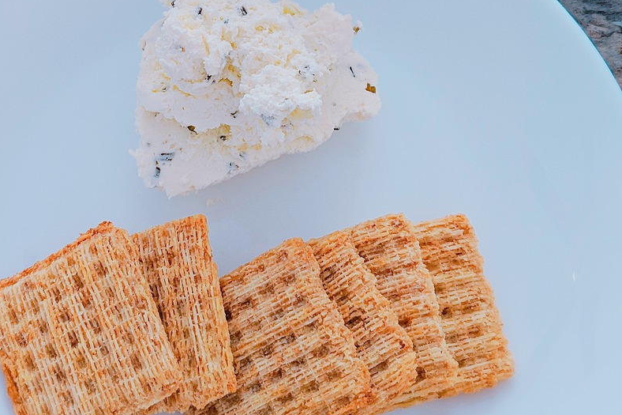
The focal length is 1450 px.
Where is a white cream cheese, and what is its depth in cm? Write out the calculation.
Pixel: (241, 83)
Endpoints: (136, 115), (357, 53)
Size in pixels = √((357 − 136)² + (115 − 53)²) = 230 px
Physical size ≈ 5.4 cm
Distance from the camera = focal length × physical size / size in pixels = 1450 × 5.4 / 230 = 34.0 cm
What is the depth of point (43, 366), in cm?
32.3
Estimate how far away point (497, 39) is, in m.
0.353
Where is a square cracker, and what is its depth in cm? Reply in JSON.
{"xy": [279, 362], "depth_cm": 32.5}
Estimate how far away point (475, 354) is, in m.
0.326
